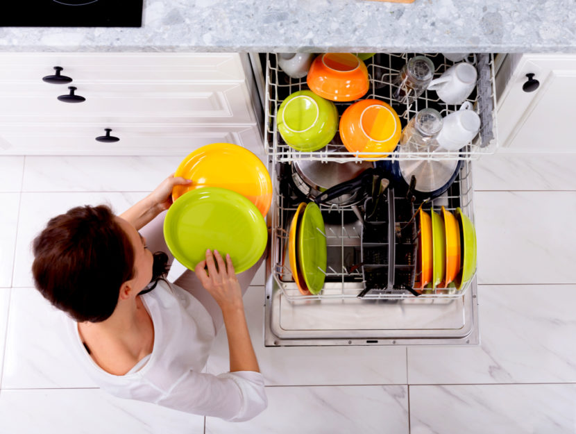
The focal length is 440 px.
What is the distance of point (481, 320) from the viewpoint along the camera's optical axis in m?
1.63

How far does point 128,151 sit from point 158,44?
85 cm

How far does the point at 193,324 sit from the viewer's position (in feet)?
3.67

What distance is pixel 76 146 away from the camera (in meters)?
1.58

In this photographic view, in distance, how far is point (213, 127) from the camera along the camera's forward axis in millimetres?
1397

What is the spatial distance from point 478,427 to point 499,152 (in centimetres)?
102

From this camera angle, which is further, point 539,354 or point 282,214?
point 539,354

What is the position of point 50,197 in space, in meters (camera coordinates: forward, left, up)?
(1.74, 0.94, 0.08)

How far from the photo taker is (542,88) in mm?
1142

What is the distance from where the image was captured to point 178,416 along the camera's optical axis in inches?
63.6

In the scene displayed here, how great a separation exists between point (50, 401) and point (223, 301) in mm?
999

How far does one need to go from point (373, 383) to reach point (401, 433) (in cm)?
20

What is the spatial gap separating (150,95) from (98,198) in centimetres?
72

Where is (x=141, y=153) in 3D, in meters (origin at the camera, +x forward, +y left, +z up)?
(1.69, 0.56, 0.24)

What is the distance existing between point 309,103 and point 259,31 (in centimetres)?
19

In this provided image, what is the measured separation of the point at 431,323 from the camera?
1.24m

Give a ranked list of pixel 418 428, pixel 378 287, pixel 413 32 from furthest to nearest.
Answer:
pixel 418 428 > pixel 378 287 > pixel 413 32

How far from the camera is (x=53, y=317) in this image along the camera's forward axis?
166 cm

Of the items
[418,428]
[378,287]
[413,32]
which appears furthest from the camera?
[418,428]

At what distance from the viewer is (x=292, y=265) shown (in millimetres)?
1061

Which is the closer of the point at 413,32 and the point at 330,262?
the point at 413,32

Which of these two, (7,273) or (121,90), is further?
(7,273)

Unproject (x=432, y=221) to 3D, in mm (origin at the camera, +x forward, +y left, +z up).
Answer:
(1055, -346, -10)
